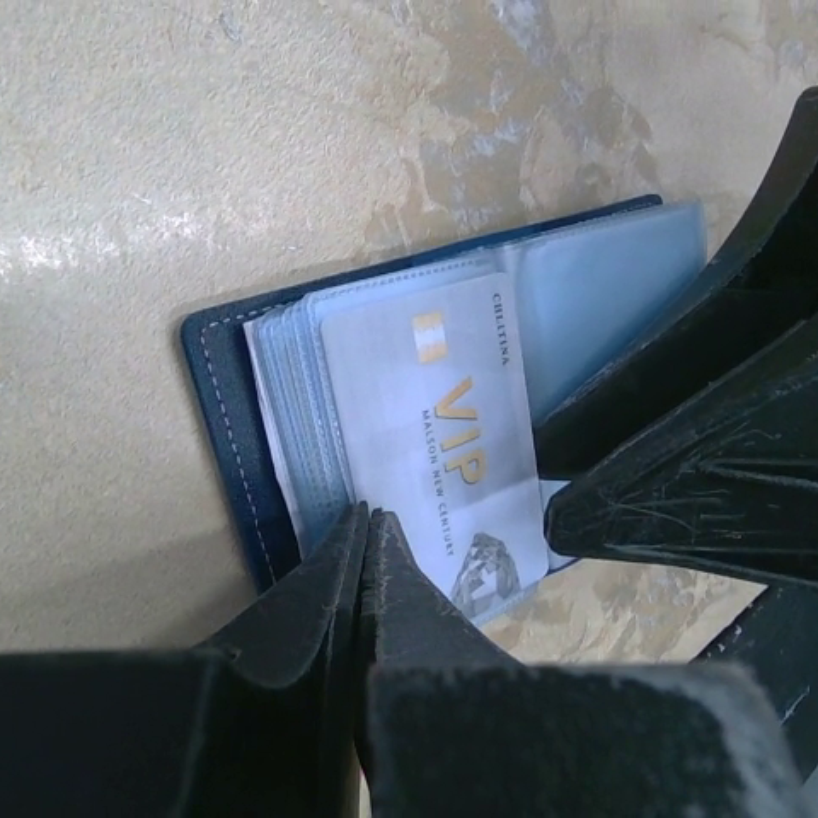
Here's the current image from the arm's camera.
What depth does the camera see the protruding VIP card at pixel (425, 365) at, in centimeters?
15.4 cm.
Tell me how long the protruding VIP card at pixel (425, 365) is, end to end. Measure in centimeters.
8.5 cm.
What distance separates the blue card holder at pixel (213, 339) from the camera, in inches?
5.3 in.
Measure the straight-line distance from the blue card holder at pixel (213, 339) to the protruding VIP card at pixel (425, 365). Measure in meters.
0.048 m.
